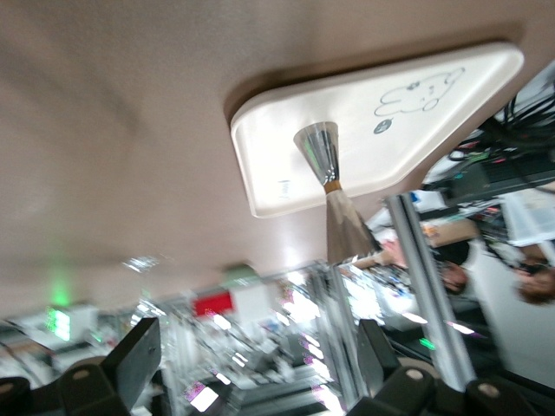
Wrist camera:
- estimated depth of the tray at (433, 112): 31.5 cm.
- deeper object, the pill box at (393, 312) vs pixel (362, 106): Not in this picture.
- direct distance pixel (296, 22)–the jigger at (323, 157): 13.1 cm.
- pixel (330, 102)–pixel (382, 133) distance: 10.6 cm.
- pixel (388, 190) depth from viewpoint: 58.3 cm.
